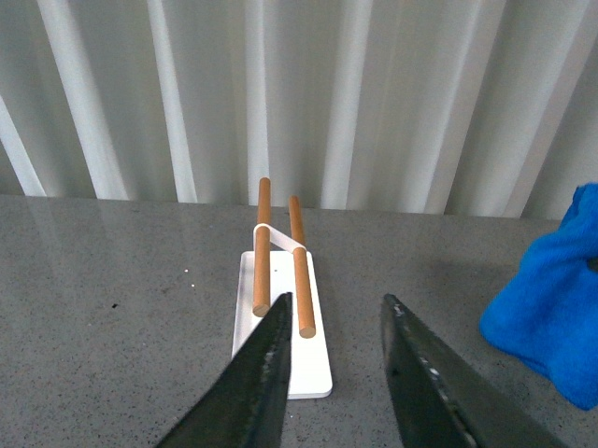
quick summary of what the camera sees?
A white flat base with two brown rods joined by a white bar sits on a dark speckled floor, with a blue cloth-like item at the right and a grey pleated backdrop behind.
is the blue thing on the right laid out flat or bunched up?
It's bunched up.
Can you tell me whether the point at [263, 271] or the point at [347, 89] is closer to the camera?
point at [263, 271]
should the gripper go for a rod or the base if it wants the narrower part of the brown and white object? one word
Rod
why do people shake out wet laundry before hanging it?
It gets rid of creases and helps it dry faster.
